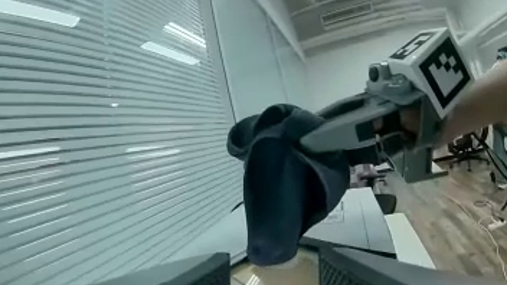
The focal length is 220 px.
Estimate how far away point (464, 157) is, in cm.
294.9
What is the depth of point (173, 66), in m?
0.617
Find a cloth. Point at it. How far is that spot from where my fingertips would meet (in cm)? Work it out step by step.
Where the fingertips would meet: at (284, 239), depth ≈ 11.0 cm
Cloth: at (281, 173), depth ≈ 19.4 cm
Forward = object depth - fingertip depth = 19.4 - 11.0 = 8.4 cm
Right of the fingertips ≈ 0.3 cm
Down from the fingertips ≈ -2.3 cm
Straight-line distance = sqrt(forward^2 + right^2 + down^2) = sqrt(8.4^2 + 0.3^2 + (-2.3)^2) = 8.7 cm
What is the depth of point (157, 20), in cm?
56.8
